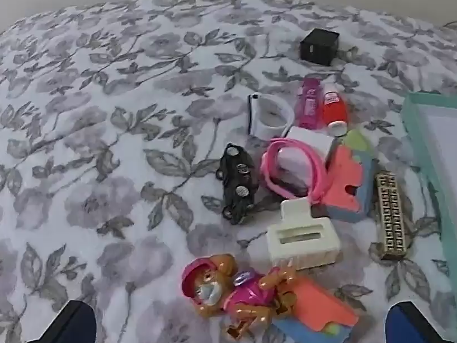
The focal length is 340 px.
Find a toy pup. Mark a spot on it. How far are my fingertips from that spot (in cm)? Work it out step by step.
Where the fingertips would meet: pixel (237, 295), depth ≈ 13.1 cm
Toy pup: pixel (213, 282), depth ≈ 23.7 cm
Forward = object depth − fingertip depth = 23.7 − 13.1 = 10.6 cm
Right of the fingertips ≈ -1.7 cm
Down from the fingertips ≈ 1.9 cm
Distance = √(forward² + right² + down²) = √(10.6² + (-1.7)² + 1.9²) = 10.9 cm
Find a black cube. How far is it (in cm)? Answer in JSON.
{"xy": [319, 46], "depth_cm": 40.8}
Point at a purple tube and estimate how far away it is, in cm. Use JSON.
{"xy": [310, 97], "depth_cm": 37.4}
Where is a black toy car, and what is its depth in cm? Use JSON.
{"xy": [235, 171], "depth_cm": 29.5}
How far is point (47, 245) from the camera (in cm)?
29.8
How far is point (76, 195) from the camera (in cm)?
32.9
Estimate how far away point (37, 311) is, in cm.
26.0
